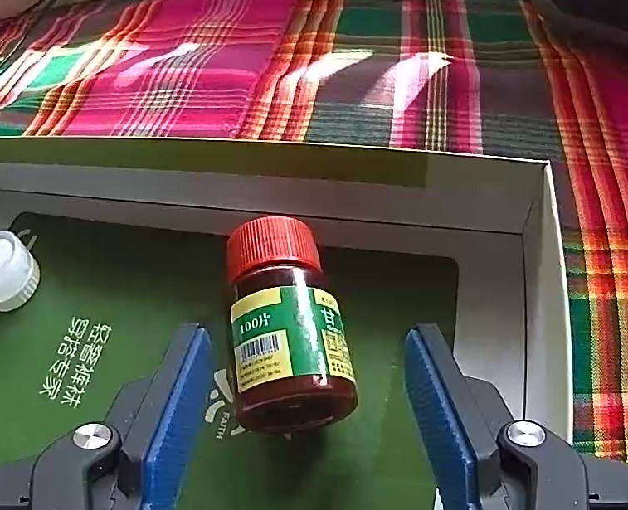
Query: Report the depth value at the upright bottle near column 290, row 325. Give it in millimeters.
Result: 126
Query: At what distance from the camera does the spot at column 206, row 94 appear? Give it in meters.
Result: 0.242
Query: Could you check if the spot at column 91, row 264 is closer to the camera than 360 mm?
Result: yep
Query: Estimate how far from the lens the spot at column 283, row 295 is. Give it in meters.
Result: 0.132
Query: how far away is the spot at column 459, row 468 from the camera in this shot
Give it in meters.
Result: 0.078
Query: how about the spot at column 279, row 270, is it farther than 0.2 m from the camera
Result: nope
